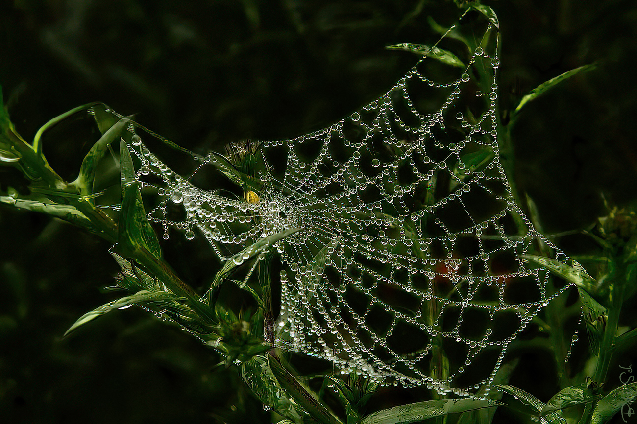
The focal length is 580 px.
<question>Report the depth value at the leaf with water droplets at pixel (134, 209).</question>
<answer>approximately 123mm</answer>
